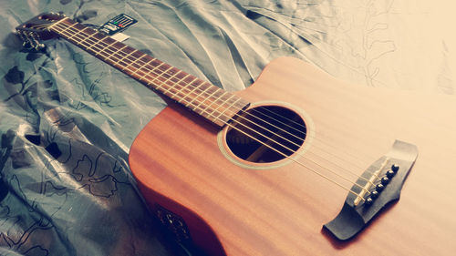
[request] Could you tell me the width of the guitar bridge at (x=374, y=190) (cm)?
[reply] ~4.4 centimetres
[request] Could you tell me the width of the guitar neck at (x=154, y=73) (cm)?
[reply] ~4.3 centimetres
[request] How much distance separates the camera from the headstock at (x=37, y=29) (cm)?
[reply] ~72.9 centimetres
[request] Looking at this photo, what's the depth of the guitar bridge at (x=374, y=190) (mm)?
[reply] ~446 millimetres
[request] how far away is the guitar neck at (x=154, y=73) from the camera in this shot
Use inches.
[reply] ~24.3 inches
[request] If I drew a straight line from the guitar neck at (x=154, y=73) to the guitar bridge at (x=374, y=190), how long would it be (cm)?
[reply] ~37.2 centimetres
